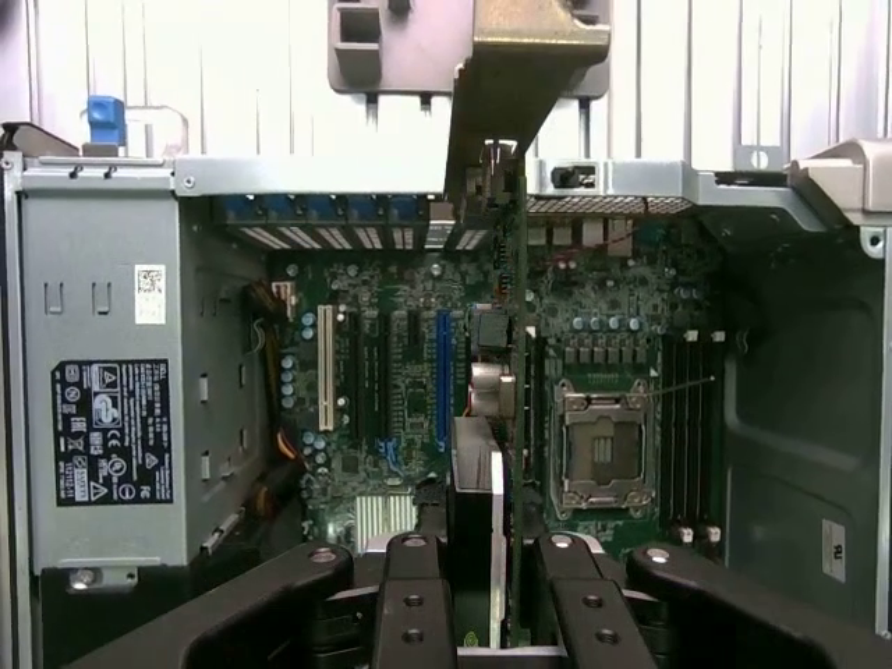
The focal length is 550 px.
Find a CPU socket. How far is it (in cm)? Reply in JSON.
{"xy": [602, 431], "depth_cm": 39.5}
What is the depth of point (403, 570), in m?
0.098
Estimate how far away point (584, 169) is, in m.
0.242
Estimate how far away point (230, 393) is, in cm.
30.7
